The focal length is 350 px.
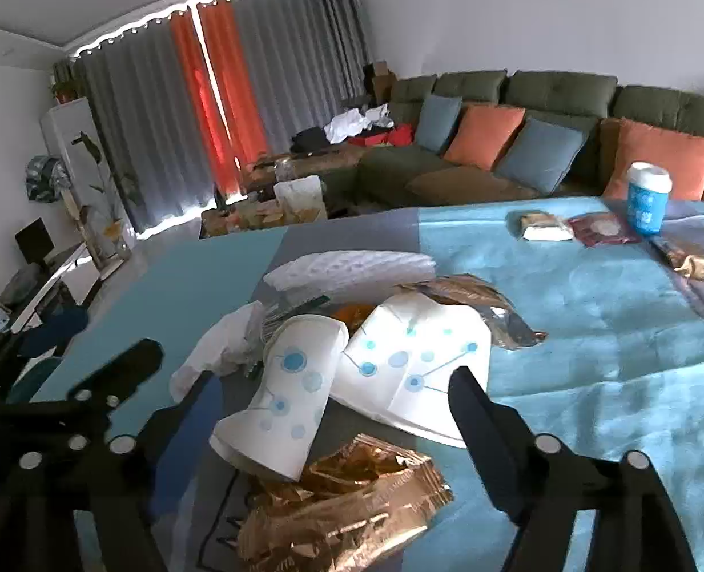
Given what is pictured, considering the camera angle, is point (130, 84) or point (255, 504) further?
point (130, 84)

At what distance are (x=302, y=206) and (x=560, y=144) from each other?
3.756ft

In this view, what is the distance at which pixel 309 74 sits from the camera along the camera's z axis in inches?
131.19

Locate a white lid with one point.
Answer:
(650,174)

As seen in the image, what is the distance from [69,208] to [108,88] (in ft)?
4.657

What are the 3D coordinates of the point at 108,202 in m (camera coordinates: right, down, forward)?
(-2.425, -0.840, 2.832)

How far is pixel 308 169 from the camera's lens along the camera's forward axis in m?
2.315

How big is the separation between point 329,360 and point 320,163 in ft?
7.777

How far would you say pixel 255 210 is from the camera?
1257 mm

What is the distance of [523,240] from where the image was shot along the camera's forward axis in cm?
33.9

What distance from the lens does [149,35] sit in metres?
2.518

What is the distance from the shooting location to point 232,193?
366.8cm

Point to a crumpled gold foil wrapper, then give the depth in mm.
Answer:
(336,505), 133 mm

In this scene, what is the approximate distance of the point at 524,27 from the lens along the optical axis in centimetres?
150.2

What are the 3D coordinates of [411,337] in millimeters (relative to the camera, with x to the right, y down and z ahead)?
(32, 27, 186)

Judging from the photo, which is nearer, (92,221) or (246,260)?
(246,260)

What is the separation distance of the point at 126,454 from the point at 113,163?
13.334 ft

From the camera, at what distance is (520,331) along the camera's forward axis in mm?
182

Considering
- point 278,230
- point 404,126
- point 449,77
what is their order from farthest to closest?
point 404,126, point 449,77, point 278,230
